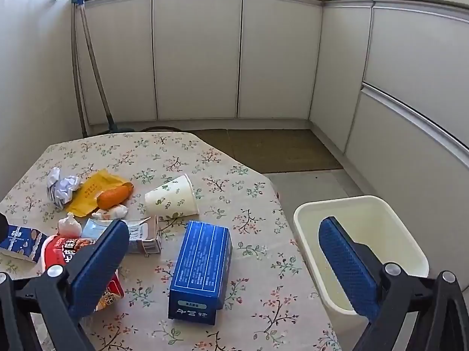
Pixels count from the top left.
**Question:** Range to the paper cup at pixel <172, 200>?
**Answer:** 35.9 cm

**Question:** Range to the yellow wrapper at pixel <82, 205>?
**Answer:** 36.1 cm

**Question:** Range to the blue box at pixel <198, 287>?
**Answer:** 22.8 cm

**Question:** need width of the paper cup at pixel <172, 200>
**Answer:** 8.1 cm

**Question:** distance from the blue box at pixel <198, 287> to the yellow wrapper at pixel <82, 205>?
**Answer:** 27.0 cm

